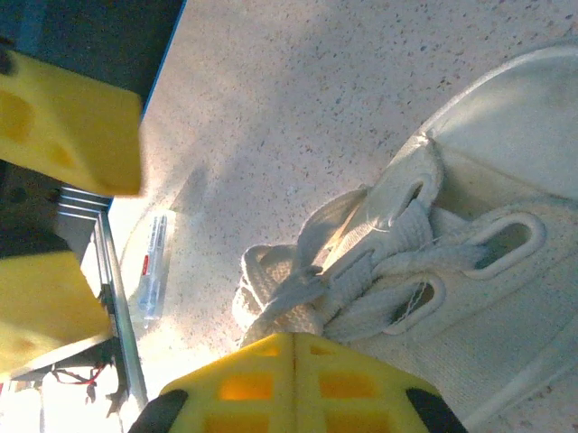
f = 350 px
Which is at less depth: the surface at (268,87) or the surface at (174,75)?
surface at (268,87)
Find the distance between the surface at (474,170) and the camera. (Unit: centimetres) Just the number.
11.2
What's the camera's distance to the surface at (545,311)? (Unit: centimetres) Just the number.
9.4
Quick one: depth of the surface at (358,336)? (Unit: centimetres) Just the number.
11.2
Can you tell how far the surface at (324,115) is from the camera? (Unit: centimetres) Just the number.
25.0
